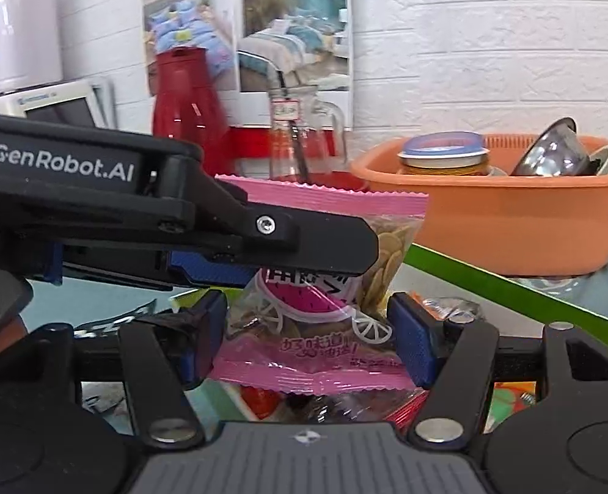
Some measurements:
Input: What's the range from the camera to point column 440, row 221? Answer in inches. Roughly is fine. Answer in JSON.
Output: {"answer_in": 17}
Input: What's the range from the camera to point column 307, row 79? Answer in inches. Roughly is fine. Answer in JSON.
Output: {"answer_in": 26}
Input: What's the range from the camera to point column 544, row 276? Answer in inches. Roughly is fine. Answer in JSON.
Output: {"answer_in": 17}
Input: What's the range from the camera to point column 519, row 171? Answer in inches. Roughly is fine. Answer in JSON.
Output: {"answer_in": 15}
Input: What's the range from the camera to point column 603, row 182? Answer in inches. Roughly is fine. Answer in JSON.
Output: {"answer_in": 14}
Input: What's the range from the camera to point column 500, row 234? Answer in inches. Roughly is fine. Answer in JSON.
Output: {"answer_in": 16}
